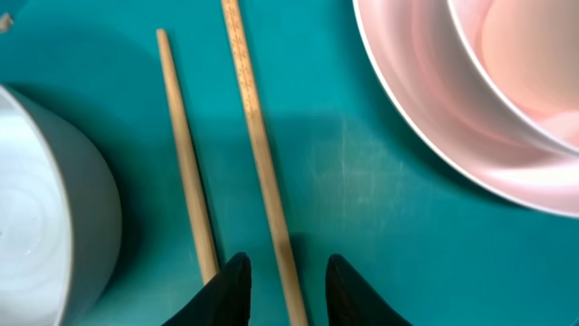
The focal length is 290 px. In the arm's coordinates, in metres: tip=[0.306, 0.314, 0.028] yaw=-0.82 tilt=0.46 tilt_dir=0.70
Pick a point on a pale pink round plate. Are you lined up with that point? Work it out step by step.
Pale pink round plate: at (529, 175)
Going straight down, the gripper lands at: (284, 246)
Error right in the picture: about 0.099 m
Error up in the picture: about 0.030 m
Picture right, in the arm's axes = (cos(yaw), sin(yaw)) = (cos(-0.82), sin(-0.82)) = (0.682, -0.731)
Picture up, in the arm's axes = (-sin(yaw), cos(yaw)) = (0.731, 0.682)
Move = error right * picture right + error up * picture up = 0.099 * (0.682, -0.731) + 0.030 * (0.731, 0.682) = (0.089, -0.052) m
Goal = tip + move = (0.306, 0.314) + (0.089, -0.052) = (0.395, 0.262) m
Length of the move = sqrt(0.089^2 + (-0.052)^2) = 0.103 m
Lined up (within 0.02 m)? 0.103 >= 0.02, so no
